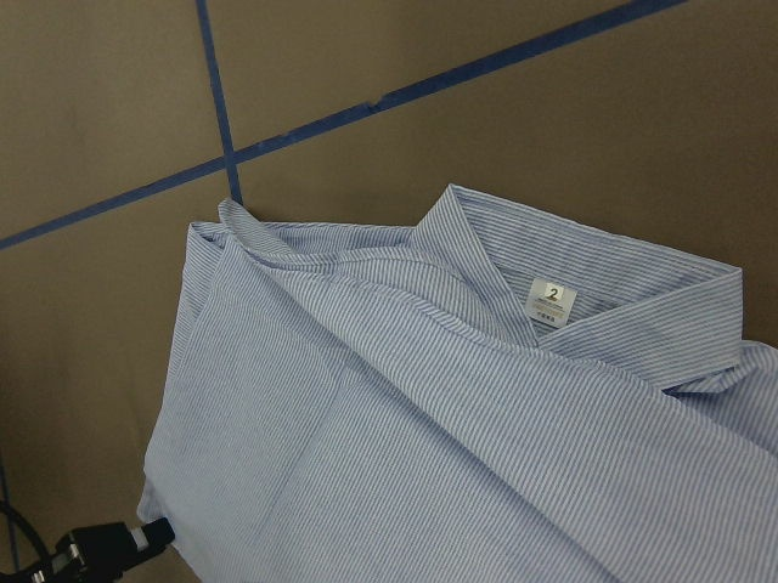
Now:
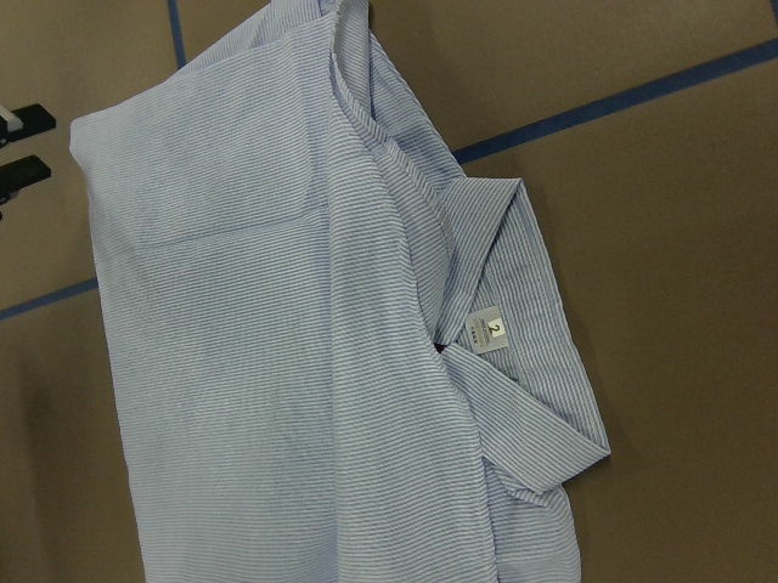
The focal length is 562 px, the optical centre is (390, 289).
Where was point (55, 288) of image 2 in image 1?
[72, 210]
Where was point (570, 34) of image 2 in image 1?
out of view
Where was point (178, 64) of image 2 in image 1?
out of view
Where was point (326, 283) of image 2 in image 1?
hidden
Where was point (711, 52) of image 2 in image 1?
out of view
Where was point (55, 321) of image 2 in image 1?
[73, 244]
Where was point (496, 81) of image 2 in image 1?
out of view
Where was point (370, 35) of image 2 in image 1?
out of view
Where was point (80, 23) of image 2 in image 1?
out of view
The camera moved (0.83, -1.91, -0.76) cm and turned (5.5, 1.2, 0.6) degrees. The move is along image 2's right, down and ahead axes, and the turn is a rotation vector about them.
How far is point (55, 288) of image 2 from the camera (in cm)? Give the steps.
Same point in image 1: (72, 210)
Lens distortion: small
Without the rotation = (72, 210) rotated by (-5.5, -1.2, -0.6) degrees = (59, 267)
Shift in y = 267 - 288 = -21 px
Pixels from centre = 267 - 289 = -22 px
Depth = (focal length · move down - pixels from centre · move ahead) / shift = (562 · (-1.91) - (-22) · (-0.76)) / (-21) = (-1073.42 - 16.72) / (-21) = -1090.14 / (-21) = 51.9 cm
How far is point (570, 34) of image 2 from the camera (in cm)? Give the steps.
Same point in image 1: out of view, so can't triangulate
Estimated depth ≈ 32.7 cm
